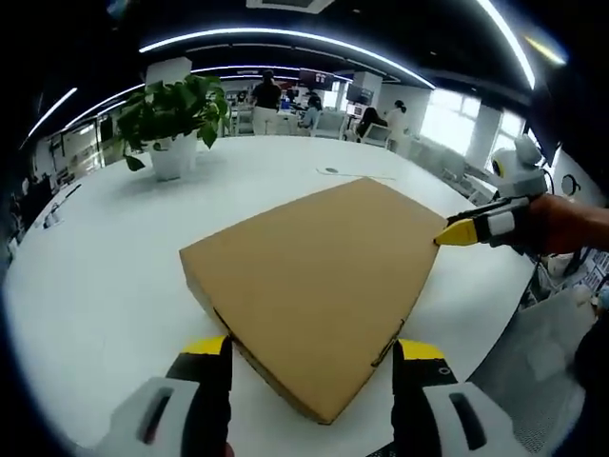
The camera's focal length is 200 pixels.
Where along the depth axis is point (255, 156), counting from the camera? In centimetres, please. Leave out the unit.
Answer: 61.4
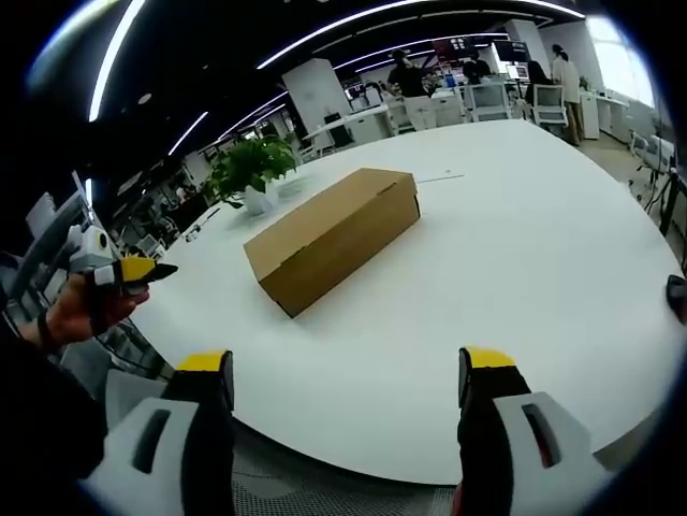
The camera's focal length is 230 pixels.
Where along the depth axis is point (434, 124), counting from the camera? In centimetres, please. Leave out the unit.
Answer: 227.9
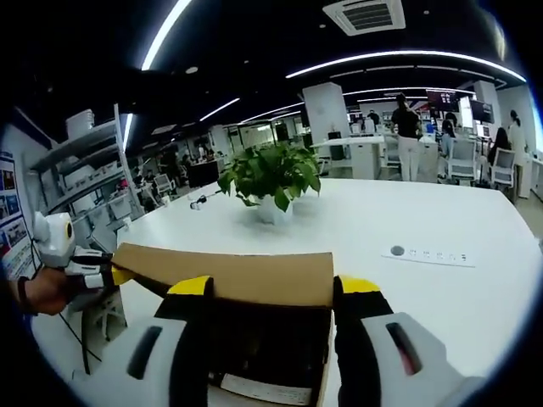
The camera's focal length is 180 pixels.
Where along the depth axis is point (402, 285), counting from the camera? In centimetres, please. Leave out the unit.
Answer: 27.3
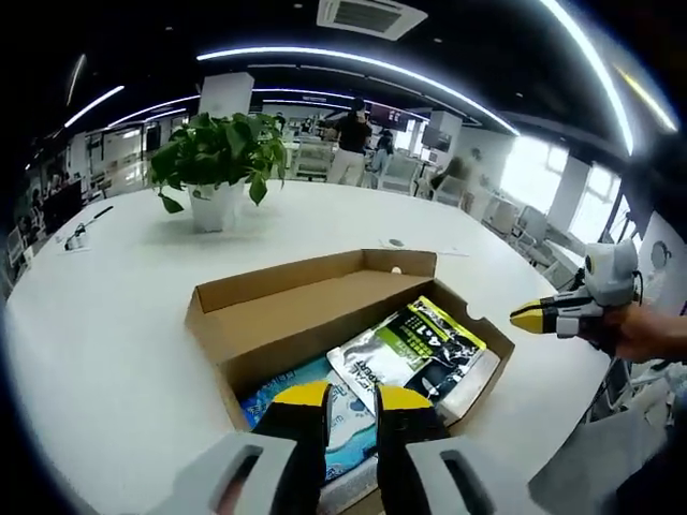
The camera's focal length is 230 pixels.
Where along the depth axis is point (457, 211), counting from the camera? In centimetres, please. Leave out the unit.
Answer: 109.8
